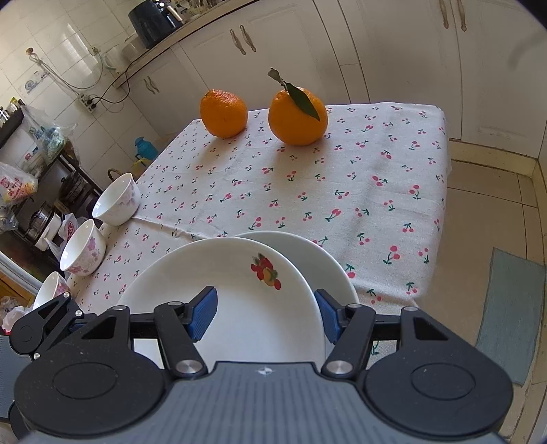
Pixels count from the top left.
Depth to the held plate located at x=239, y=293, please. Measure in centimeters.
17.1
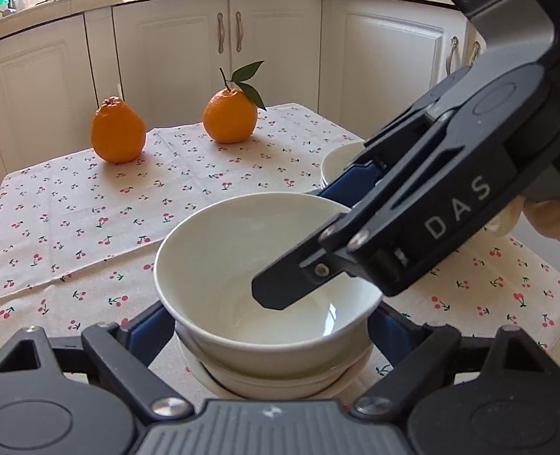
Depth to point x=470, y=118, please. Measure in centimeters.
9.5
